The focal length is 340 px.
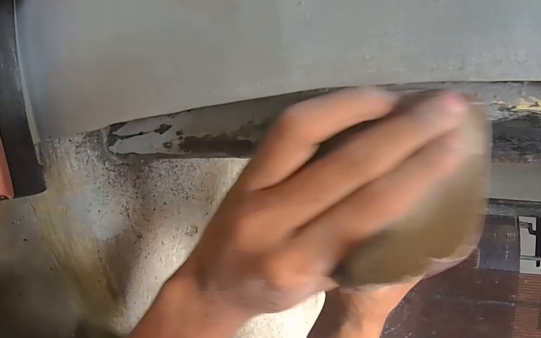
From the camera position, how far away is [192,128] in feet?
0.704

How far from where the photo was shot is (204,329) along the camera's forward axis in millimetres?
171

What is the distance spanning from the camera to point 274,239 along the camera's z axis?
5.02 inches

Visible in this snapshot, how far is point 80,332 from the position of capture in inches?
17.15

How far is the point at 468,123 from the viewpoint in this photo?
11.8 centimetres

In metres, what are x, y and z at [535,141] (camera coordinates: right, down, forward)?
(0.107, -0.014, 0.106)

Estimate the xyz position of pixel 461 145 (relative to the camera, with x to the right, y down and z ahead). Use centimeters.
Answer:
(7.5, -1.1, 11.8)

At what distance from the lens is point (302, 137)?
0.123 meters

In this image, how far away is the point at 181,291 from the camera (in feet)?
0.591

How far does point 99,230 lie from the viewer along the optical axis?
28.8 centimetres

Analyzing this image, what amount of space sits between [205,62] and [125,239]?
0.780ft

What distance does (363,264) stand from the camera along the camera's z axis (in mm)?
128

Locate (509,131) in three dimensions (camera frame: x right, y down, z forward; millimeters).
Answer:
(97, -18, 112)

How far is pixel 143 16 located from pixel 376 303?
0.202 meters
